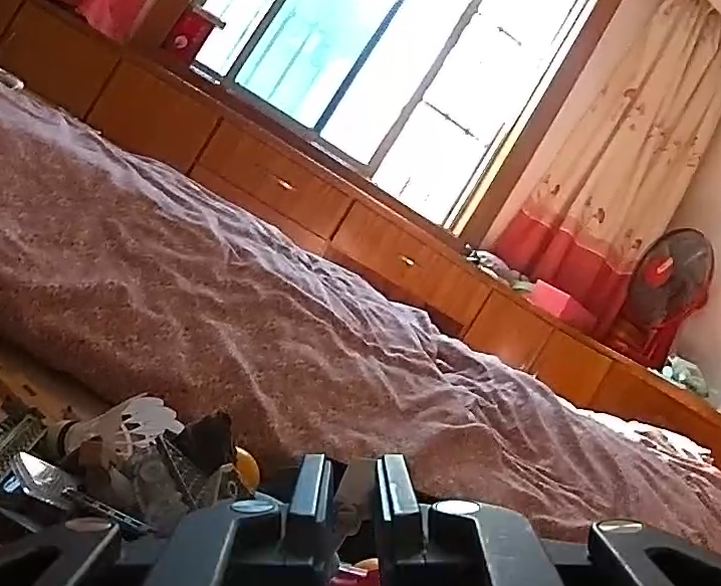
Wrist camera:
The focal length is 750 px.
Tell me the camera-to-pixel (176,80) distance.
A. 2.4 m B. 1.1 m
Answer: A.
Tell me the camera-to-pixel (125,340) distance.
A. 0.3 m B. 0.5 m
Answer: B.
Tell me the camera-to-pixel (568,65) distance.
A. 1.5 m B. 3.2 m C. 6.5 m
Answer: B.
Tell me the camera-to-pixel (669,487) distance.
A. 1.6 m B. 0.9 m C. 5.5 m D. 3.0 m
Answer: B.
